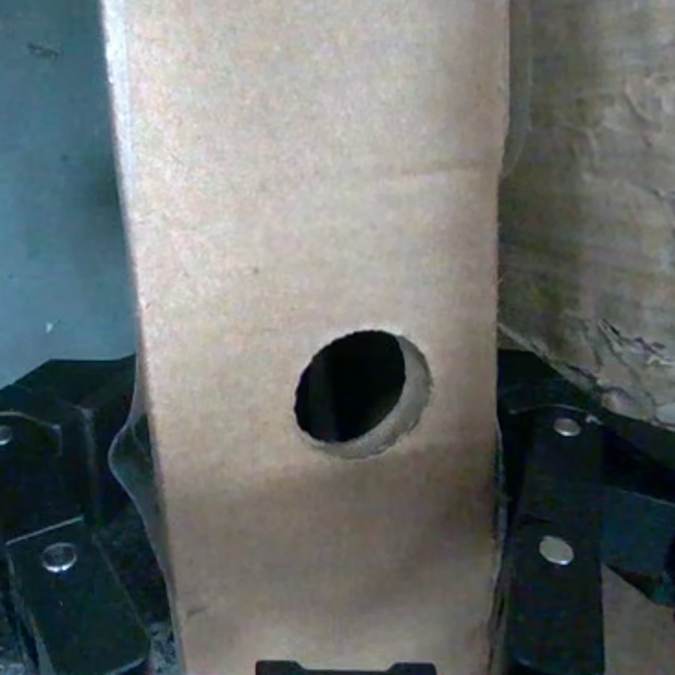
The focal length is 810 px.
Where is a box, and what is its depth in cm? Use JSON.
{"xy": [311, 219], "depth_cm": 10.7}
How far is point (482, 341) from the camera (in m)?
0.115
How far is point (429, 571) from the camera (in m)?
0.120
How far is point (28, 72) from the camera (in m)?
0.247
